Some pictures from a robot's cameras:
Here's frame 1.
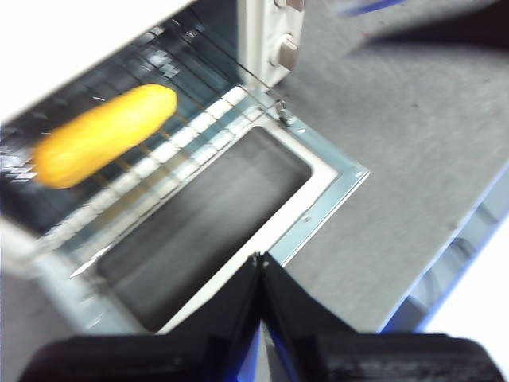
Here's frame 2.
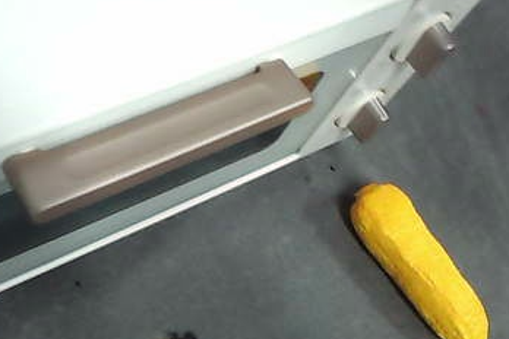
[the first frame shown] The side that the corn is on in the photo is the left.
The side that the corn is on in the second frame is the right.
